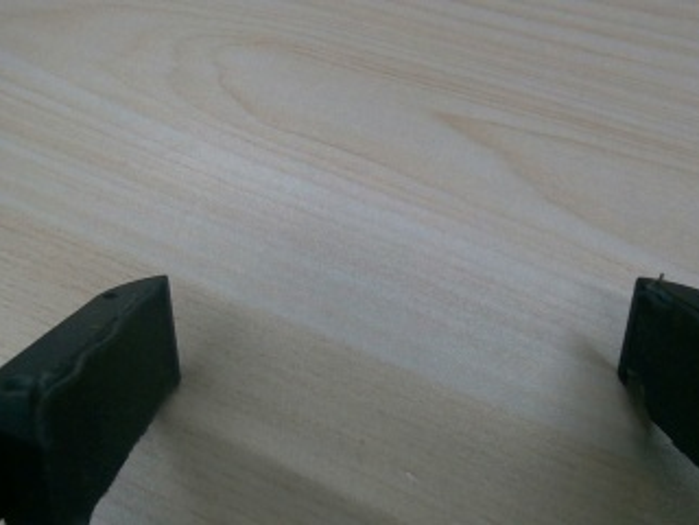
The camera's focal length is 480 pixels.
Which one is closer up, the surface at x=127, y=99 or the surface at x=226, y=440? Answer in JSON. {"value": "surface at x=226, y=440"}
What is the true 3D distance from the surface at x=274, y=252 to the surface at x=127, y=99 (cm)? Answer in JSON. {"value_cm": 6.8}
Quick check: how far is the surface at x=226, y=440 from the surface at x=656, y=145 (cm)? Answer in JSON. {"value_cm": 13.0}
